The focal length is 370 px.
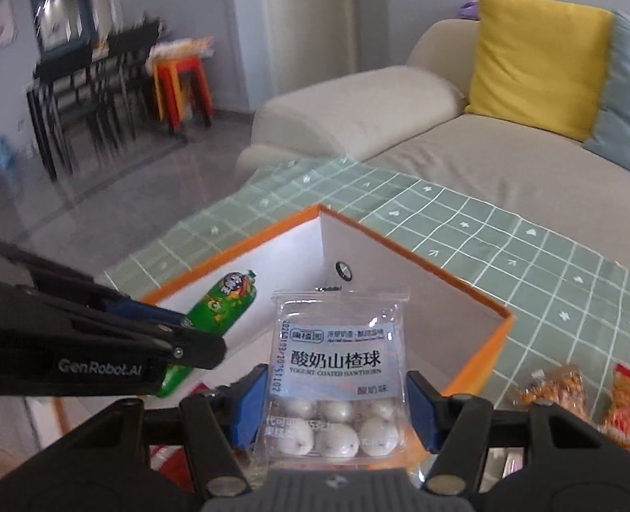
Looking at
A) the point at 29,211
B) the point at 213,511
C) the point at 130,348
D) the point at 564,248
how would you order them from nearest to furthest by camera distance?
1. the point at 213,511
2. the point at 130,348
3. the point at 564,248
4. the point at 29,211

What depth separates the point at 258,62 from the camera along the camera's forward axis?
2086 millimetres

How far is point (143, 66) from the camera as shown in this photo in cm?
237.4

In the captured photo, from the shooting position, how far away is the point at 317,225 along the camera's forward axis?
1.239ft

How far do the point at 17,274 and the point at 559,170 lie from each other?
817mm

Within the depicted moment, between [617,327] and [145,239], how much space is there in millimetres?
1481

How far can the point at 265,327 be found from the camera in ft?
1.286

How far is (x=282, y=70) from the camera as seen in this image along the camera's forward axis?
2268mm

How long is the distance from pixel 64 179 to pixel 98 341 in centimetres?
277.3

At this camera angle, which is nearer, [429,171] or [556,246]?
[556,246]

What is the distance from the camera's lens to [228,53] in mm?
2072

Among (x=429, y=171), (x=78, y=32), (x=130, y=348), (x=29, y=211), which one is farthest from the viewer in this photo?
(x=78, y=32)

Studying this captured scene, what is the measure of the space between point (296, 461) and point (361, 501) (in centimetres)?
7.5

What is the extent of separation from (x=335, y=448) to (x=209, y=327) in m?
0.106

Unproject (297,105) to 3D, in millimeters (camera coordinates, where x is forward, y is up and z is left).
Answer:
(817, 349, 43)

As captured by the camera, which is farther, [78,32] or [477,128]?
[78,32]

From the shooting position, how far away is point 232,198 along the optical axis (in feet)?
2.104

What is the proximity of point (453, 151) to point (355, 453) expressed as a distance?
0.707 metres

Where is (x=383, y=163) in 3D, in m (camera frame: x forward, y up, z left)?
(0.705, 0.181, -0.130)

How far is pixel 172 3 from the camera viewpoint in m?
2.176

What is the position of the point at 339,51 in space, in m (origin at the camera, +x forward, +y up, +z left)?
(2.587, 1.592, -0.169)

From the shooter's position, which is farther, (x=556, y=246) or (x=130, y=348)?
(x=556, y=246)

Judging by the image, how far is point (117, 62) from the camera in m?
2.258
